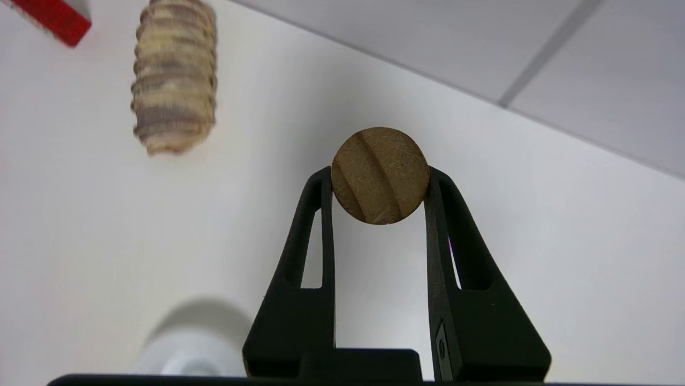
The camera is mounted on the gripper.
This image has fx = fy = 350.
Query: How far into the scene is the cork near (380, 175), counting from the camera?
Result: about 116mm
Query: Is the point at (397, 134) further away from the camera than the point at (529, 306)? Yes or no?
Result: no
Query: What is the direct line distance between the cork near (380, 175) and the point at (38, 332)?
Result: about 362mm
Query: Checking: how far is the point at (403, 78) from the point at (155, 145)?
Result: about 231mm
Query: Please tell me the depth of the point at (499, 206) as seen from the camera.
Result: about 302mm
Query: Calculate the distance from the point at (499, 206) to the point at (529, 306).
Result: about 86mm
Query: The point at (51, 140) is how far from the point at (397, 134)?
Result: about 379mm
Query: Would the point at (51, 140) be more than 190mm from the camera in this shot? Yes or no?
Result: yes
